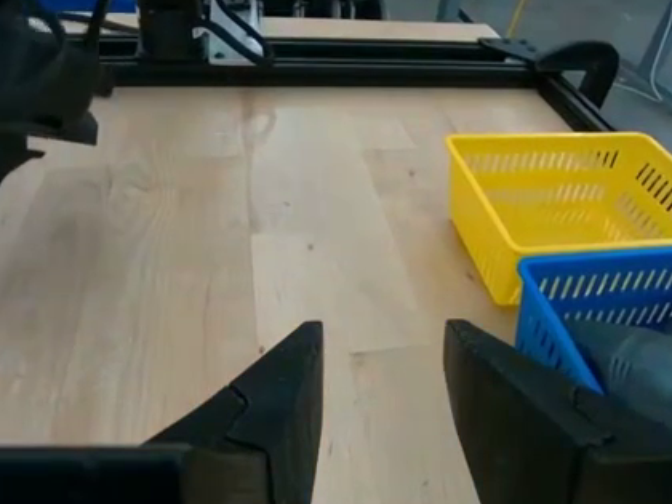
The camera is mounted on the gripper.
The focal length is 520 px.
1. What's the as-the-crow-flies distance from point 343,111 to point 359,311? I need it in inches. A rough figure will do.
9 in
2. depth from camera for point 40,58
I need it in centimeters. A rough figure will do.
22 cm
